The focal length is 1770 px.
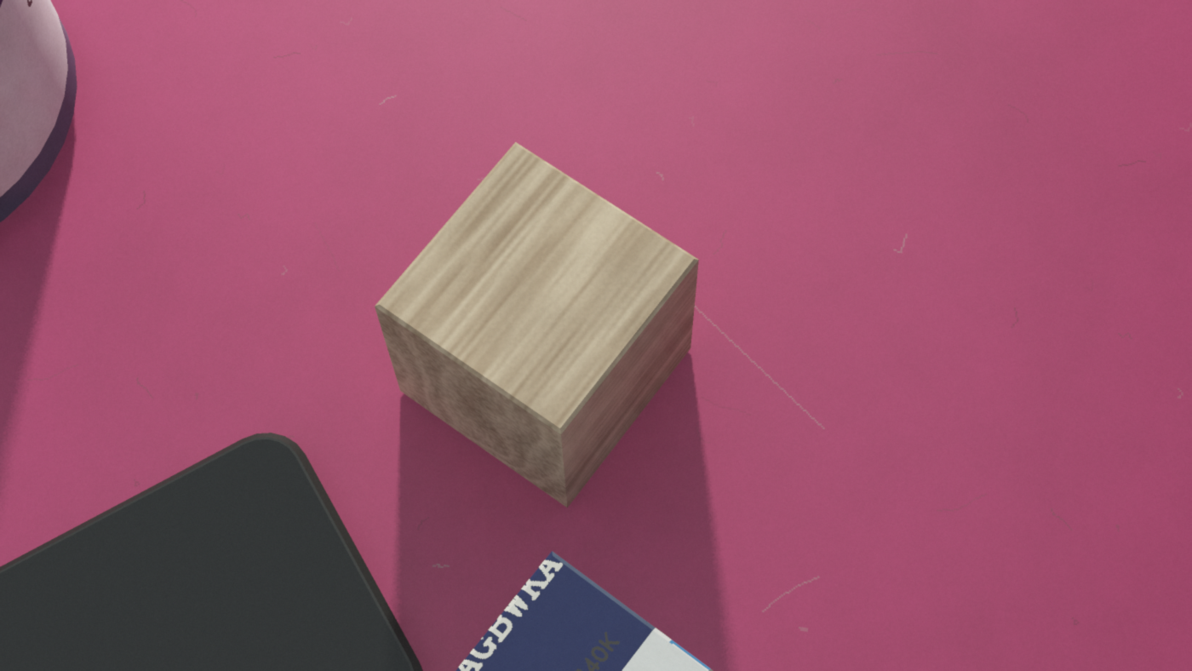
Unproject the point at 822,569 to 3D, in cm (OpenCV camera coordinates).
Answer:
(4.5, 4.7, 35.3)

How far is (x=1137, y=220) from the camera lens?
383mm

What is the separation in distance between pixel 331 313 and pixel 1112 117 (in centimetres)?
17.8

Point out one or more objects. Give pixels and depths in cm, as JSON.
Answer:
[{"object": "cube", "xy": [540, 322], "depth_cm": 32.8}]

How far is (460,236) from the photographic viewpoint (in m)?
0.34

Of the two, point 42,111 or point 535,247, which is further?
point 42,111

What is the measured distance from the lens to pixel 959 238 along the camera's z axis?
38.2cm

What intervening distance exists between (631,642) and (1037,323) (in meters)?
0.12

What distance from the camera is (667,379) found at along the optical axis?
37.0 cm

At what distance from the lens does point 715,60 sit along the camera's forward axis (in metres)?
0.40

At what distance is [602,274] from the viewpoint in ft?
1.09

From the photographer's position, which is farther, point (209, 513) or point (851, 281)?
point (851, 281)

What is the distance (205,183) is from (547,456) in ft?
0.36

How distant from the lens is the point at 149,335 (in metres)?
0.38

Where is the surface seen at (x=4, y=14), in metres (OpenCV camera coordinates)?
(-0.117, -0.063, 0.348)

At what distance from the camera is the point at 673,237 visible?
15.09 inches

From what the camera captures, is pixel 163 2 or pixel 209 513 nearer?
pixel 209 513

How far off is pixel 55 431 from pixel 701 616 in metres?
0.14
